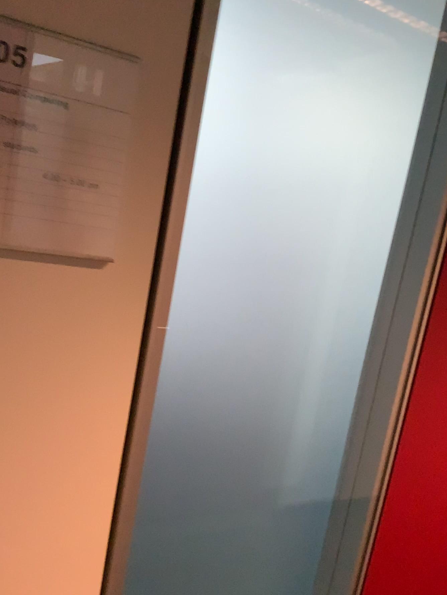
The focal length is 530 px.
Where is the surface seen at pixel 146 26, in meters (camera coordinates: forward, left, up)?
(0.56, 0.08, 0.28)

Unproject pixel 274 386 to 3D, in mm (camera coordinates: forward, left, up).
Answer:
(883, -84, -148)

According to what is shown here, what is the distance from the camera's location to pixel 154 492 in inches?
32.1

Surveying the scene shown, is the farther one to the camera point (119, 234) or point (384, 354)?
point (384, 354)

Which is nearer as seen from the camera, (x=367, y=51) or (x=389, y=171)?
(x=367, y=51)

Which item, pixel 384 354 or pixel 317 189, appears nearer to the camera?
pixel 317 189

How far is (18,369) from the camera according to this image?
22.5 inches

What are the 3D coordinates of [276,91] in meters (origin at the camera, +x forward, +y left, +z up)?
(0.76, -0.08, 0.29)

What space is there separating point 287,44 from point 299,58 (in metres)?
0.03

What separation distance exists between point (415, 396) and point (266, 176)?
45 centimetres

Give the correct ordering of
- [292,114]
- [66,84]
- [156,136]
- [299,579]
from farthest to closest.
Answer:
[299,579], [292,114], [156,136], [66,84]

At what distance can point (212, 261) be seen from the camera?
77cm

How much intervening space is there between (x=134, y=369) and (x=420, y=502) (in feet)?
2.10

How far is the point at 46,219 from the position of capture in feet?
1.79

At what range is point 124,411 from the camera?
2.13ft

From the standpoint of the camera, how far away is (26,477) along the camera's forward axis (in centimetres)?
60

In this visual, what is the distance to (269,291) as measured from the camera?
83 centimetres

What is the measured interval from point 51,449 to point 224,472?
349 mm

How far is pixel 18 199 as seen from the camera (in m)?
0.52

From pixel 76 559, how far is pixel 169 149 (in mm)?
511

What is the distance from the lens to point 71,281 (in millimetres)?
578

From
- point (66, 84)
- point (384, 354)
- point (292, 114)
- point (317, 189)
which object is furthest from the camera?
point (384, 354)

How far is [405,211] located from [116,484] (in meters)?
0.61
